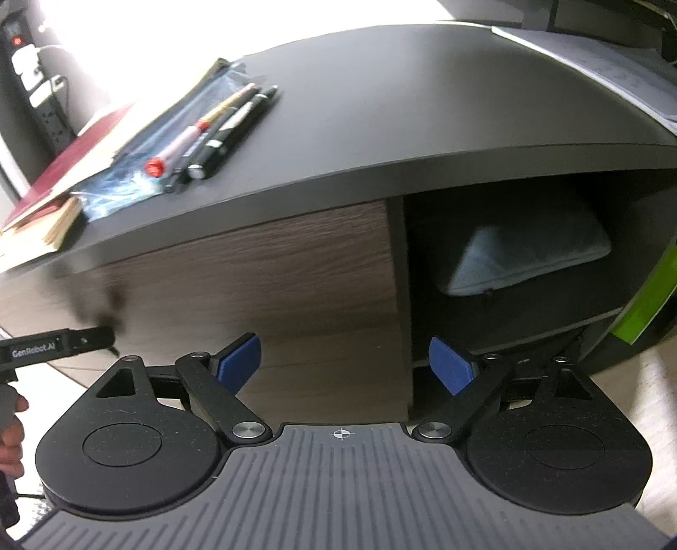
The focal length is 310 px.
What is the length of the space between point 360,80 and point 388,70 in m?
0.029

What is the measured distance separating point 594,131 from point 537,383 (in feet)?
0.452

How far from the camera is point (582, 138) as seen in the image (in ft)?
0.374

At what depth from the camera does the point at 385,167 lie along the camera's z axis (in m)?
0.122

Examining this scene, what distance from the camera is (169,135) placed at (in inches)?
6.13

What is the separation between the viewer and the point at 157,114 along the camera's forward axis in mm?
150

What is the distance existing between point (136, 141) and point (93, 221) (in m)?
0.064

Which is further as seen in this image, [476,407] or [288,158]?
[288,158]

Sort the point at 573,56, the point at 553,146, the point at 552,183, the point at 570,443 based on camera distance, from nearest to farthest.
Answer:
the point at 570,443
the point at 553,146
the point at 573,56
the point at 552,183

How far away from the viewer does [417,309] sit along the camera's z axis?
0.386 m

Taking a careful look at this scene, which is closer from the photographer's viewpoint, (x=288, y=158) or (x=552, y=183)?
(x=288, y=158)

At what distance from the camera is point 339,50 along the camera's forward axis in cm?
28.6

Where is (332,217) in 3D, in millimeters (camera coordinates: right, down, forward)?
(-6, -25, 138)

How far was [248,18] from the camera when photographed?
0.378 m

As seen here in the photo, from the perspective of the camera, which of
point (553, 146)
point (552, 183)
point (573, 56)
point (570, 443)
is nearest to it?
point (570, 443)

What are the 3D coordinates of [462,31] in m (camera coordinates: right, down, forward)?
(0.150, -0.308, 0.296)

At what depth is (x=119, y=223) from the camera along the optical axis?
0.141 meters

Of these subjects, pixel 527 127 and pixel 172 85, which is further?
pixel 172 85

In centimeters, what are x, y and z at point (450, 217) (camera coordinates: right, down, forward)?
(13.8, -7.4, 39.5)

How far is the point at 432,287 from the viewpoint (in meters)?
0.397

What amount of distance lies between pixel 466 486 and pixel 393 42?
37.8 centimetres

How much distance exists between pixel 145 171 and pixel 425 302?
0.337 metres

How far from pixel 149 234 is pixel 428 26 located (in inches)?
17.77
